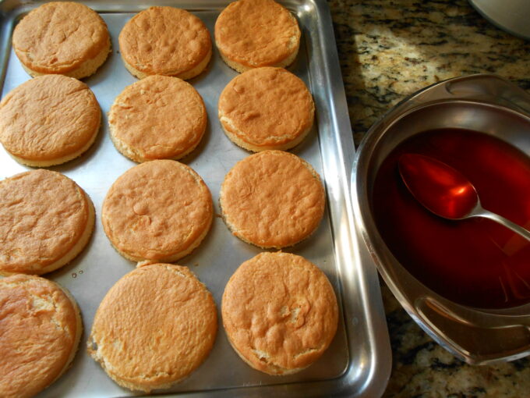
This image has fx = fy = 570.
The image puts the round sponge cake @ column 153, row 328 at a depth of 12.6 inches.
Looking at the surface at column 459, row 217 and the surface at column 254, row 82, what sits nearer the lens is the surface at column 459, row 217.
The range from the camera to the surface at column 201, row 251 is 14.1 inches.
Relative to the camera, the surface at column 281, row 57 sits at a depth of 16.2 inches.
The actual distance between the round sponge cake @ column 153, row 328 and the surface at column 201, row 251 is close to 2.3 inches.
